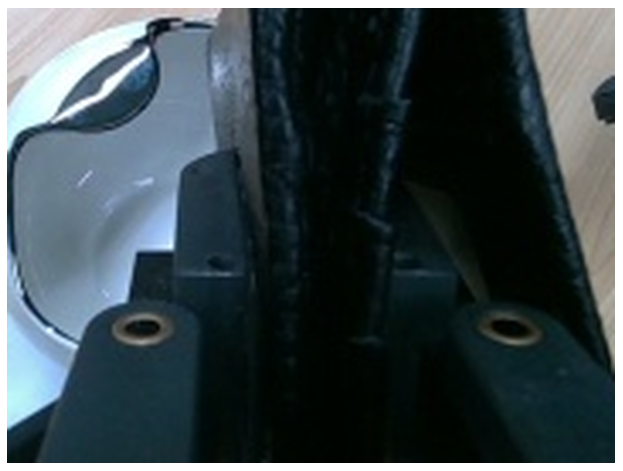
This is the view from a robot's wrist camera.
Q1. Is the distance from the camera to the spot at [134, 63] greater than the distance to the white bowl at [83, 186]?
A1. no

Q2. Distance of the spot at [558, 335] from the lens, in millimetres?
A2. 76

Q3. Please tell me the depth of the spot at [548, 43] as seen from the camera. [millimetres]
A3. 412

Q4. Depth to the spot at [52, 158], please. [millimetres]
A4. 238

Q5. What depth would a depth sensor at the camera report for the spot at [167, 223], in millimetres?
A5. 316

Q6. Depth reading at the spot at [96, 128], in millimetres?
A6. 223

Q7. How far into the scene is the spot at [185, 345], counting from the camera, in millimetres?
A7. 71

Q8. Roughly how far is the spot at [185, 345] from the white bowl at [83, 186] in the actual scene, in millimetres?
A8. 238

